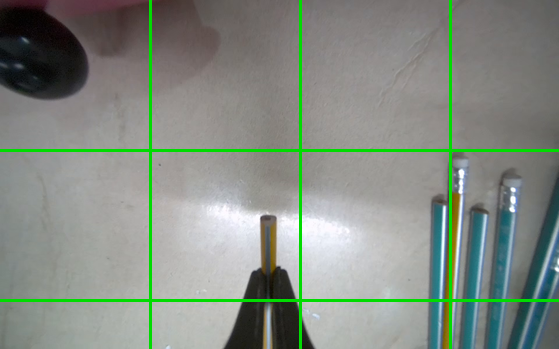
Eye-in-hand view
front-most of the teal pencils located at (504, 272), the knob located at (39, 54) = the knob
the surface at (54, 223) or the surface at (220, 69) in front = the surface at (220, 69)
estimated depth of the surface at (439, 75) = 103 mm
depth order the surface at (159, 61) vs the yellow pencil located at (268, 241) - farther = the surface at (159, 61)
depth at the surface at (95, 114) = 118 mm
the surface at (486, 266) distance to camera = 128 mm
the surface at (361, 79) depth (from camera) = 106 mm
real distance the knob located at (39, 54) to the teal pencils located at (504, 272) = 258 mm
